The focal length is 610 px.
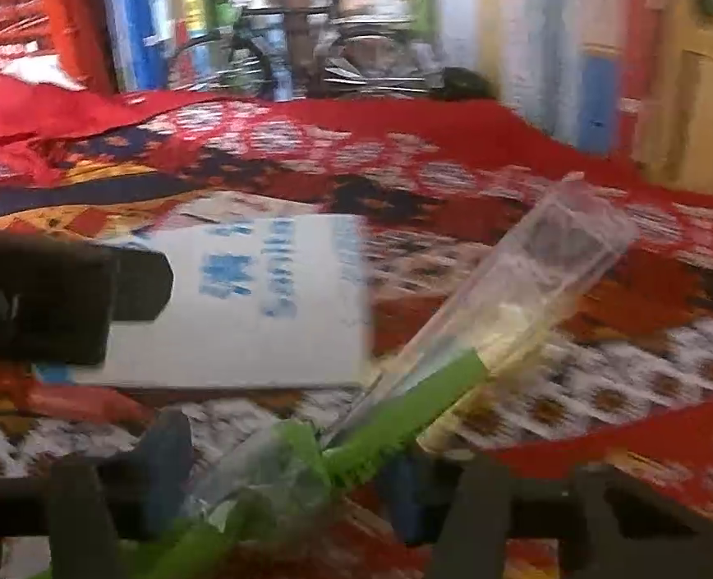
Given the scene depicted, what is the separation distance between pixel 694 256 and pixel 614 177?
0.066 meters

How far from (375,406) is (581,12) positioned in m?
0.270

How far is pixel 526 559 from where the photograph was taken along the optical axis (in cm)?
14.6

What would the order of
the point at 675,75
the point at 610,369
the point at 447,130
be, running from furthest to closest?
the point at 447,130 → the point at 675,75 → the point at 610,369

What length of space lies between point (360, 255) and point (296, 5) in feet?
0.704

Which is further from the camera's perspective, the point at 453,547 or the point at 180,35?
the point at 180,35

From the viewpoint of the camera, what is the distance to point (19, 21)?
0.391 meters

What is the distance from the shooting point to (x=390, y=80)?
13.37 inches

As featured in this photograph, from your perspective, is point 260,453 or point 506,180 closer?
point 260,453

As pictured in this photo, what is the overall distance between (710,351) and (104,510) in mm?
210

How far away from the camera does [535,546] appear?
0.489 feet

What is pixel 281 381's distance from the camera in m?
0.197

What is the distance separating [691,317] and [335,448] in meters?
0.170

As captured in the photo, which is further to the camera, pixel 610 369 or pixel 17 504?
pixel 610 369

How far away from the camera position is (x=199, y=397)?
198 mm

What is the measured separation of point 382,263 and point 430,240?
0.026 m

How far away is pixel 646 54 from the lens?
10.20 inches

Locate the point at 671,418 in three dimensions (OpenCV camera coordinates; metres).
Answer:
(0.106, 0.042, 0.181)

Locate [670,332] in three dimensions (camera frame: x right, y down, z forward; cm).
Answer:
(12.0, 1.6, 21.1)

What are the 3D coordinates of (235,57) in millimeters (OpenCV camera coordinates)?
(-75, -150, 368)

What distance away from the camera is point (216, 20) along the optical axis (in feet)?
1.183

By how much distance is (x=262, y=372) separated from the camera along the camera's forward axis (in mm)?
197

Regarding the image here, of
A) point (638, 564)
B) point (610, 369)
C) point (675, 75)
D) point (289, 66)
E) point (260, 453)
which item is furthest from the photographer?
point (289, 66)
